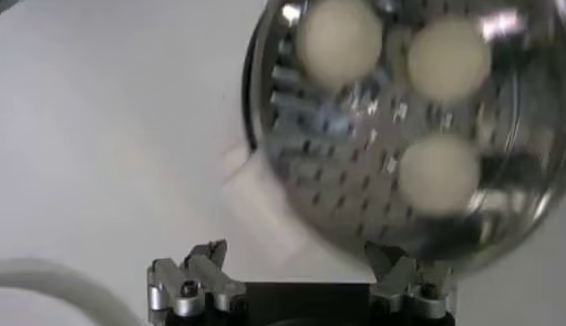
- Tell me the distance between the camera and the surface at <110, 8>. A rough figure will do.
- 43 cm
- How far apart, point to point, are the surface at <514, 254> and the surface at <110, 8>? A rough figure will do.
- 69 cm
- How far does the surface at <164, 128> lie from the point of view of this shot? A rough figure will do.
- 45 cm
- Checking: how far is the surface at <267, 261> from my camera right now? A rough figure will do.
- 49 cm
